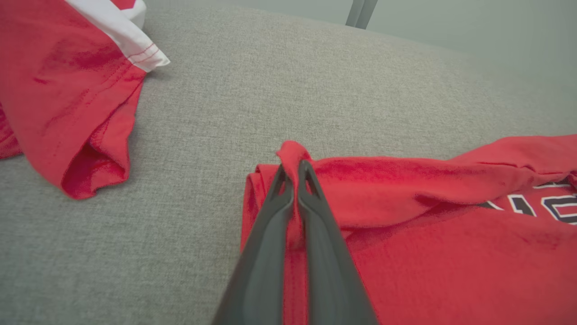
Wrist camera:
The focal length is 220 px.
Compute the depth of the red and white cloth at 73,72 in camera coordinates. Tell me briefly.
It's 13.3 centimetres away.
